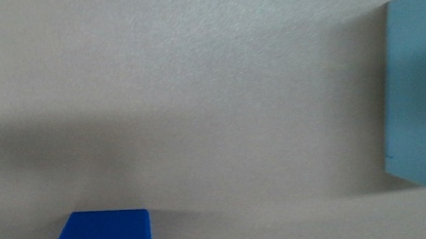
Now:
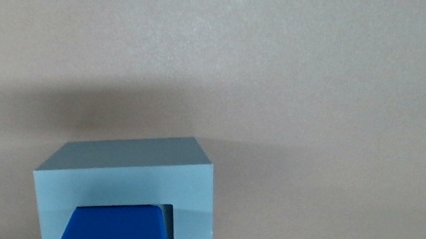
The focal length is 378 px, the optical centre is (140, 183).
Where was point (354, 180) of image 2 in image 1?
out of view
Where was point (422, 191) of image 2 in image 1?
out of view
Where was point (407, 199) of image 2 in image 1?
out of view
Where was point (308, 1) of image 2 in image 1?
out of view
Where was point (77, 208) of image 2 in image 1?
moved
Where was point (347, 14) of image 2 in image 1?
out of view
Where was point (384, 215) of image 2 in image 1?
out of view
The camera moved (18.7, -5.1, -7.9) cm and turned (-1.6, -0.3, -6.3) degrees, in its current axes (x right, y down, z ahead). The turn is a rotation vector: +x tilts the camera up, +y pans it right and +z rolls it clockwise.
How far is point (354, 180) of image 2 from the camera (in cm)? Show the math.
Match in image 1: out of view, so can't triangulate
Depth by eye ≈ 26.8 cm
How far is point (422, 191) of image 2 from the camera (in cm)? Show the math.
Match in image 1: out of view, so can't triangulate
Depth by eye ≈ 26.9 cm
